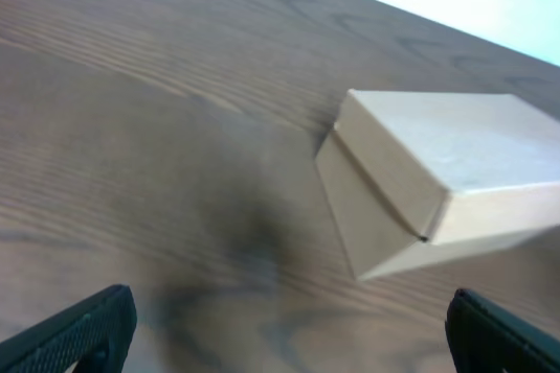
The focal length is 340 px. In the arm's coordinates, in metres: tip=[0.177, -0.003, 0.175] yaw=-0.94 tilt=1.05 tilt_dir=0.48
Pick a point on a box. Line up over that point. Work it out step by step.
Box: at (457, 172)
Going straight down, the gripper lands at: (222, 365)
Gap right in the image ≈ 0.118 m
Gap up in the image ≈ 0.095 m
Image right, in the arm's axes = (cos(yaw), sin(yaw)) = (cos(-0.94), sin(-0.94)) = (0.590, -0.808)
Image up, in the arm's axes = (-sin(yaw), cos(yaw)) = (0.808, 0.590)
Move = gap right × image right + gap up × image up = 0.118 × (0.590, -0.808) + 0.095 × (0.808, 0.590) = (0.146, -0.039) m
Target = tip + move = (0.177, -0.003) + (0.146, -0.039) = (0.323, -0.042) m
Length of the move = √(0.146² + (-0.039)²) = 0.151 m
Lined up to begin with (within 0.02 m)? 0.151 ≥ 0.02, so no
